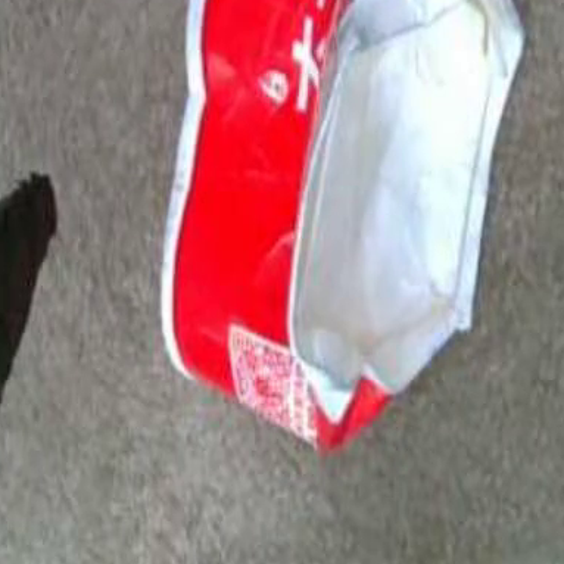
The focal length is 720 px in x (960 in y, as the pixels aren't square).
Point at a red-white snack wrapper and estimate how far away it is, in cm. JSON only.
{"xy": [357, 36], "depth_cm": 16.4}
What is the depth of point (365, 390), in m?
0.210
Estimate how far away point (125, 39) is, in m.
0.273
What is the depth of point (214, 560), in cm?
28.7
